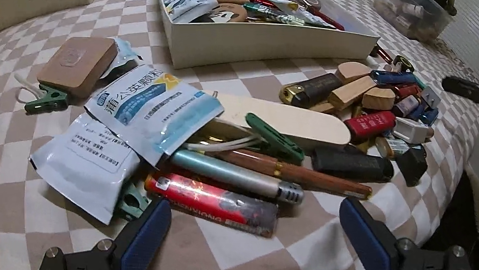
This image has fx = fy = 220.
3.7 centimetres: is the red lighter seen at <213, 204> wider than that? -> no
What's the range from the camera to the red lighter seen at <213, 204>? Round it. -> 11 centimetres
